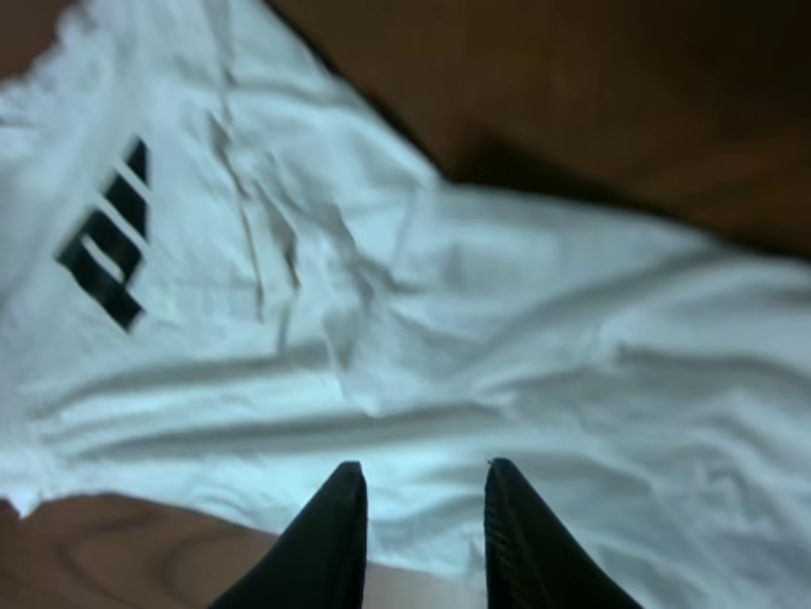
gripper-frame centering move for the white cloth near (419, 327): 0.4 cm left / 7.1 cm down
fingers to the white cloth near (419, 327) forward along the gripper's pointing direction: 20.5 cm
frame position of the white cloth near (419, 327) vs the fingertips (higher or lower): higher
